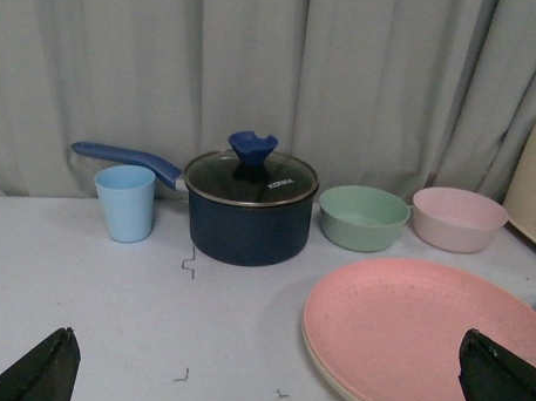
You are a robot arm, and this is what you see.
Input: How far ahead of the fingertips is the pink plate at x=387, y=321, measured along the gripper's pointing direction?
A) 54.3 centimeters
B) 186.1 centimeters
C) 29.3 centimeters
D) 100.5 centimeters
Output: C) 29.3 centimeters
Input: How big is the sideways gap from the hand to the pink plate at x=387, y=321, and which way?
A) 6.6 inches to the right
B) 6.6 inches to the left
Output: A) 6.6 inches to the right
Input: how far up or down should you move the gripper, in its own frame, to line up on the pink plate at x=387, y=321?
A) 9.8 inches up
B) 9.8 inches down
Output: B) 9.8 inches down
